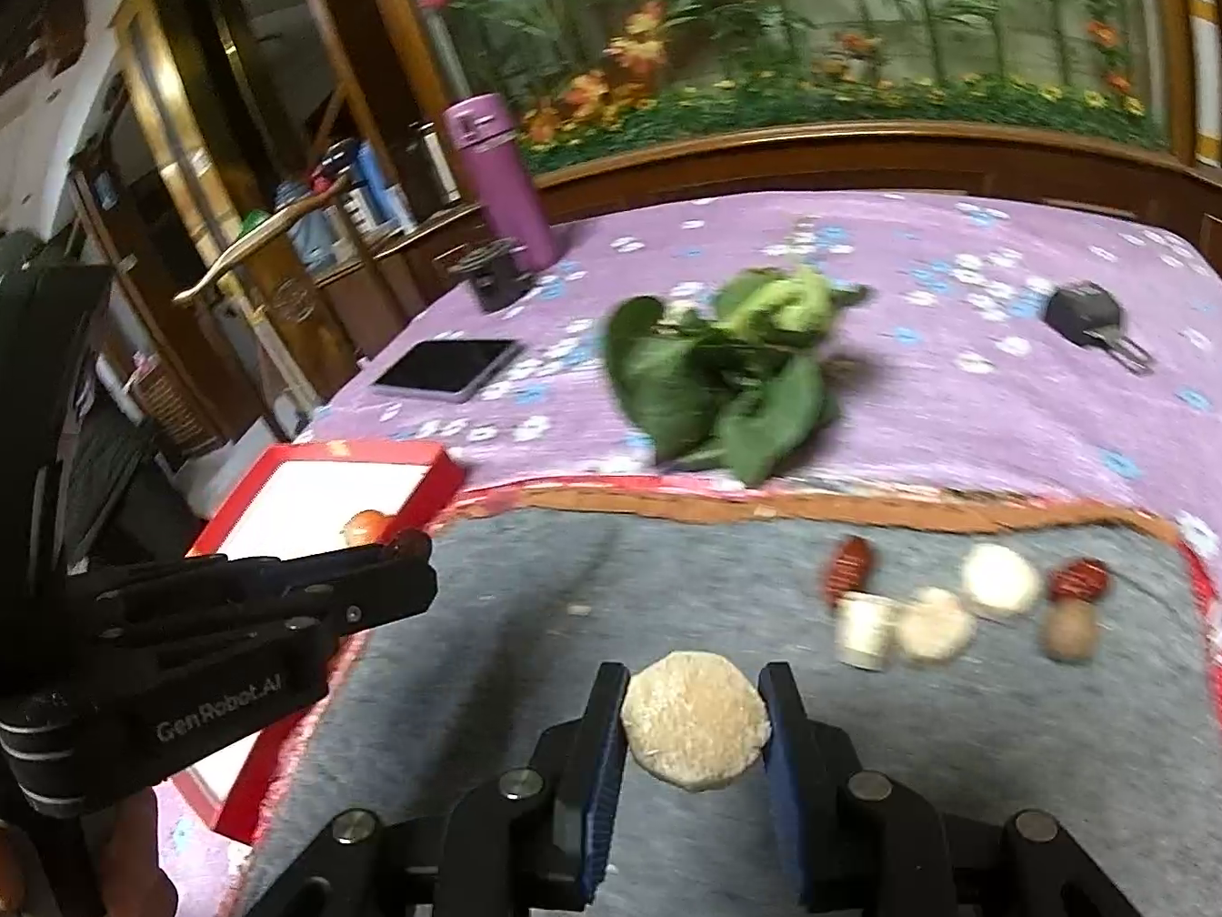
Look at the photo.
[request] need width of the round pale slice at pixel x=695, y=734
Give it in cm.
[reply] 2.6 cm
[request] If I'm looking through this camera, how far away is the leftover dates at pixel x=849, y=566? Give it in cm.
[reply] 19.5 cm
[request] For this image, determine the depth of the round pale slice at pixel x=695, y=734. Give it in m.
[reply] 0.096 m
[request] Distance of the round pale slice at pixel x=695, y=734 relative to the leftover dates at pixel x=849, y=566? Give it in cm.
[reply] 11.7 cm
